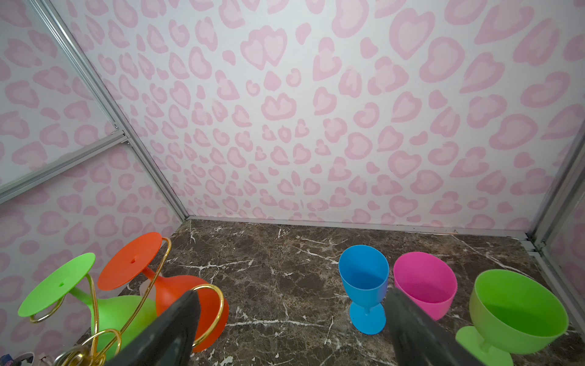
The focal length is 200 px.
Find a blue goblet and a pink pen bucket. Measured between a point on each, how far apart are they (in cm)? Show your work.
Blue goblet: pixel (364, 268), depth ≈ 39.8 cm
Pink pen bucket: pixel (425, 278), depth ≈ 35.7 cm
Difference in the image plane ≈ 9.2 cm
Depth difference = 39.8 - 35.7 = 4.1 cm
Distance = sqrt(difference in the image plane^2 + depth difference^2) = sqrt(9.2^2 + 4.1^2) = 10.1 cm
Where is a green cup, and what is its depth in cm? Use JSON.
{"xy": [519, 315], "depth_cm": 29.4}
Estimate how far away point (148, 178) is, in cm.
83.1
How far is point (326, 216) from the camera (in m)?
0.700
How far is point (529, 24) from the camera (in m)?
0.330
